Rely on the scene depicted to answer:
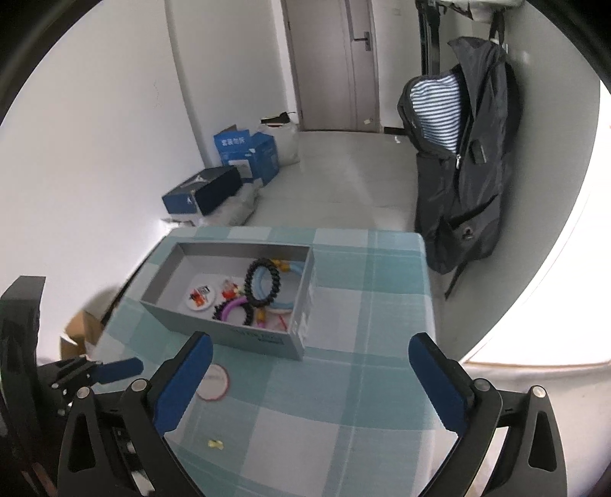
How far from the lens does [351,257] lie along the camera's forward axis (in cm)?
30.0

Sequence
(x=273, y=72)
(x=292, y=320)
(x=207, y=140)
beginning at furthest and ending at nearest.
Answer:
(x=273, y=72), (x=207, y=140), (x=292, y=320)

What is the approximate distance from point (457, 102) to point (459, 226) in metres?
0.212

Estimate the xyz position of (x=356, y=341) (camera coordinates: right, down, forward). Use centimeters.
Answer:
(4.4, 7.6, 22.3)

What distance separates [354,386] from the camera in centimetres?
19.2

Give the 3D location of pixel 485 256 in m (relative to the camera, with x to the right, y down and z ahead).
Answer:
(0.352, -0.018, 0.384)

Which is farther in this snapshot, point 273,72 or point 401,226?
point 273,72

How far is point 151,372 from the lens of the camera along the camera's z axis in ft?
0.698

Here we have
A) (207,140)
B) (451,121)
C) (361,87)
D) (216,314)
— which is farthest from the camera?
(361,87)

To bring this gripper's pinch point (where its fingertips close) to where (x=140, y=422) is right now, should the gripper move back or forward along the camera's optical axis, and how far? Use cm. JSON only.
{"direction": "back", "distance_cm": 8.6}

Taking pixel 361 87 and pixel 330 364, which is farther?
pixel 361 87

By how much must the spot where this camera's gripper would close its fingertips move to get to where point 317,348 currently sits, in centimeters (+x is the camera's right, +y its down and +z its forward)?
(0.4, 4.6, 9.5)

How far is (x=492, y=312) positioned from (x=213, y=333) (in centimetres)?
44.9

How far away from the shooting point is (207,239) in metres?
0.368

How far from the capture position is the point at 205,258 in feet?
0.922

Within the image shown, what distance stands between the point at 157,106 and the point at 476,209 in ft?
4.308

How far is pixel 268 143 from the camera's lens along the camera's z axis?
130.2 cm

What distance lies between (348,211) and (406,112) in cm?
84.6

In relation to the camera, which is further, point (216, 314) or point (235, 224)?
point (235, 224)

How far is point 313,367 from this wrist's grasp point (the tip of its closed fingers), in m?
0.102

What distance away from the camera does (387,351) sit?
8.26 inches

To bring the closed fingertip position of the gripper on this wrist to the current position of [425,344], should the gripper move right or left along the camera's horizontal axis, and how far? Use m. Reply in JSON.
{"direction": "right", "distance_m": 0.047}

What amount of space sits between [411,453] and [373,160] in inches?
66.45

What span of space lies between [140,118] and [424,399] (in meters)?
1.309

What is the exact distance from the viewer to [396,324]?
228mm

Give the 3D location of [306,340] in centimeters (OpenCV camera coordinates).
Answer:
(-0.5, 7.6, 23.1)

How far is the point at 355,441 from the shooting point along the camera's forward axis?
0.513ft
